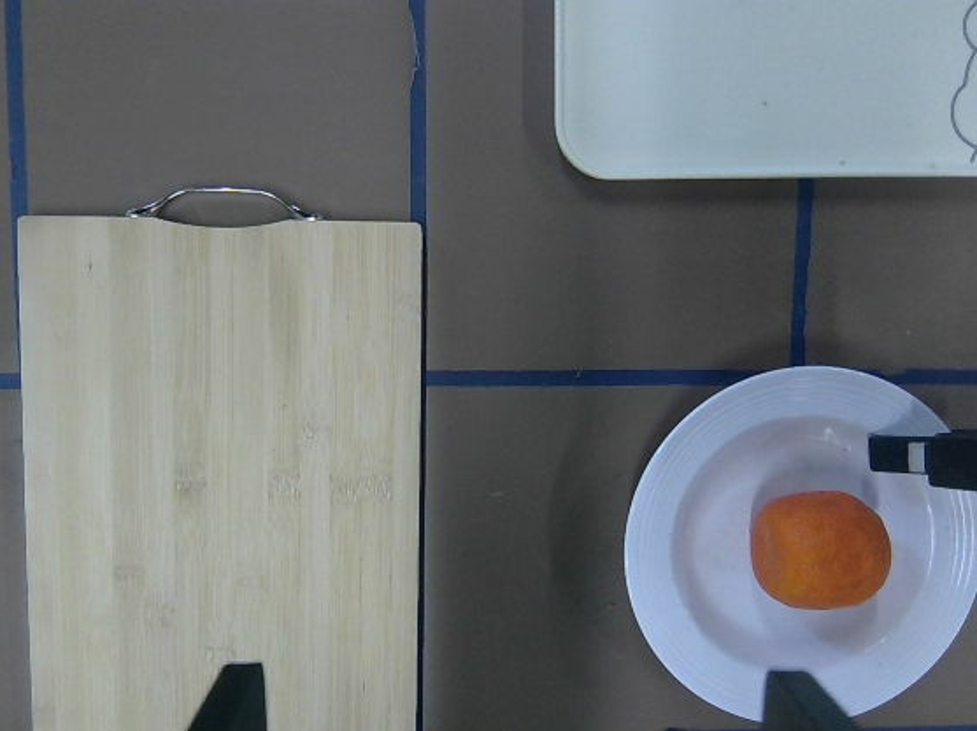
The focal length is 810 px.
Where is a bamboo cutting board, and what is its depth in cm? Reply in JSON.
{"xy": [223, 376], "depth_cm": 50.5}
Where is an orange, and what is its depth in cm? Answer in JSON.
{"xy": [820, 542], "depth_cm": 46.8}
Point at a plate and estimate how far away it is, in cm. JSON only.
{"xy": [784, 430], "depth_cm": 50.8}
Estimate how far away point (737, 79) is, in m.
0.498
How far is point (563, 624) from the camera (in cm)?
53.7
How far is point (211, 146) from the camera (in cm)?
49.8
